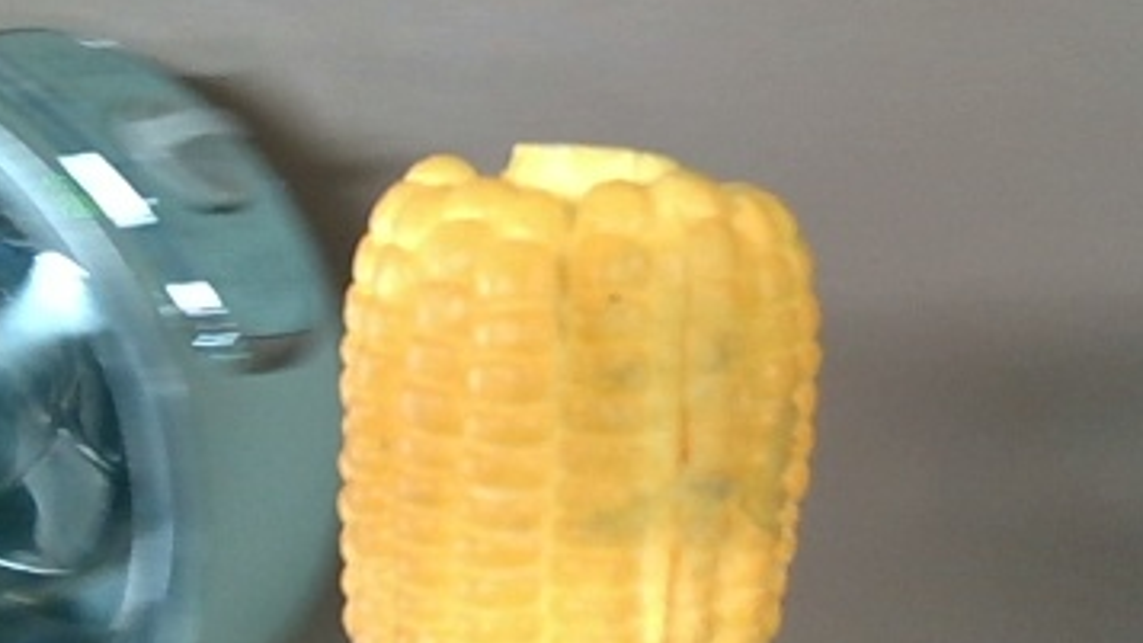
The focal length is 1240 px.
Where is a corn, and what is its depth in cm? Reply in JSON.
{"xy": [584, 356], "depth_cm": 11.3}
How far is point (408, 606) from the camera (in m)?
0.118
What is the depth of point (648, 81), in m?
0.413
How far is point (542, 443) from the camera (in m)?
0.113
